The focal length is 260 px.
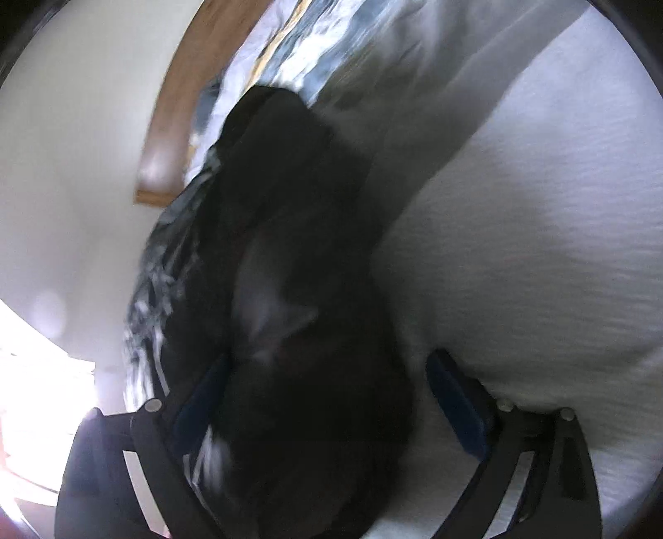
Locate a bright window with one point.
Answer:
(37,365)

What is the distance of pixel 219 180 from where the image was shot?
0.125 metres

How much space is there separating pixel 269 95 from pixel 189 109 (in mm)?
1538

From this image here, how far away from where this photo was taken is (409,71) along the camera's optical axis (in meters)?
0.107

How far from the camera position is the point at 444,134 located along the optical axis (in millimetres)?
92

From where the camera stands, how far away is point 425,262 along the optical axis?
0.329 ft

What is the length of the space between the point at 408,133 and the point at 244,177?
91 mm

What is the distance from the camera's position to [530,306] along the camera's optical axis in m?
0.063

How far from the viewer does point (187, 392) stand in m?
0.073

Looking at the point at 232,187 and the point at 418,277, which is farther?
the point at 232,187

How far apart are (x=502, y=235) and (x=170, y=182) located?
75.88 inches

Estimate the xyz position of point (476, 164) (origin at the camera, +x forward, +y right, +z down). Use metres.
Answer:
(0.081, 0.058, -0.045)

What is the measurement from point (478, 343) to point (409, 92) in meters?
0.131

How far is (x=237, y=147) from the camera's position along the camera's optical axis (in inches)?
5.14

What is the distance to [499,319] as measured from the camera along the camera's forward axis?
7.2 centimetres

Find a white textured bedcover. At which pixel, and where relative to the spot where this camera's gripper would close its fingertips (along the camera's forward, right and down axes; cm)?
(539,249), offset (-6.8, 6.7, -4.6)

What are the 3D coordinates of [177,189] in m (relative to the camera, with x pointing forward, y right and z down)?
(1.506, -1.079, -0.644)

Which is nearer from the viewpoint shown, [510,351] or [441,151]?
[510,351]

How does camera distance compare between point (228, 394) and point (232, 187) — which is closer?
point (228, 394)
